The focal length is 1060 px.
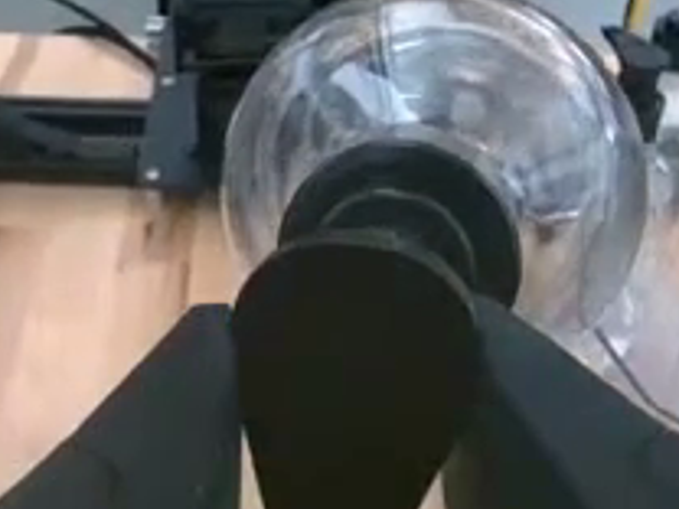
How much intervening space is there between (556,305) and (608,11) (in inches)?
101.66

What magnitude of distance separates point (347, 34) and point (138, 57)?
26.29 inches

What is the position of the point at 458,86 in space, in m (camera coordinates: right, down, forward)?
(0.017, -0.025, 0.160)

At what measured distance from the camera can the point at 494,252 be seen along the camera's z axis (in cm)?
13.6

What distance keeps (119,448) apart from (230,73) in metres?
0.608

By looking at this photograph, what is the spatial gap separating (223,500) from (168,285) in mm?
569

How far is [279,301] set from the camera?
94mm

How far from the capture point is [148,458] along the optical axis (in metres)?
0.071

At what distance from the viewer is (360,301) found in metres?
0.094

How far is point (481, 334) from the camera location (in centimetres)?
9.5

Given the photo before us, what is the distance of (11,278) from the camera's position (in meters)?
0.634

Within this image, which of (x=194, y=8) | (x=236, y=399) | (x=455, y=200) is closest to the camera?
(x=236, y=399)

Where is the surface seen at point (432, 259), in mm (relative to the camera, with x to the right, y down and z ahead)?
(8, 0, 96)

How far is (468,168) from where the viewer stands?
136 mm

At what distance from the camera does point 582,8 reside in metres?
2.609

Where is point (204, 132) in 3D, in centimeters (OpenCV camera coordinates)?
(-9.1, -8.1, 69.1)

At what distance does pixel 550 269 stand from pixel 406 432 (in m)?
0.072

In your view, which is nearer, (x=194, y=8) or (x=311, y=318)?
(x=311, y=318)

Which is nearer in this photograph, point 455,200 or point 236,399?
point 236,399

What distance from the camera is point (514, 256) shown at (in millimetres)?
137

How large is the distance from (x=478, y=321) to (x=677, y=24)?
508mm

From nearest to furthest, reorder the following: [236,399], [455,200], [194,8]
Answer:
[236,399]
[455,200]
[194,8]
